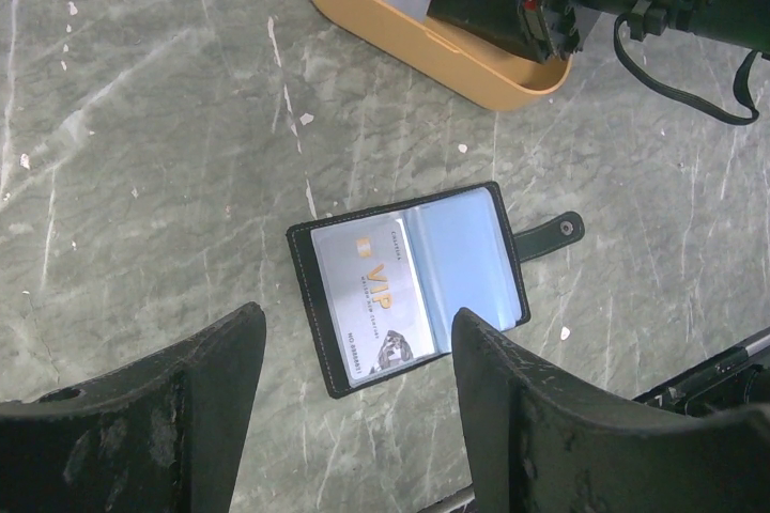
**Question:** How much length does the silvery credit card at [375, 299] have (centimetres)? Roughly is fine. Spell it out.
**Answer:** Nine centimetres

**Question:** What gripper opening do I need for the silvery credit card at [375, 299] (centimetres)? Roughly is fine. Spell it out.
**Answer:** Six centimetres

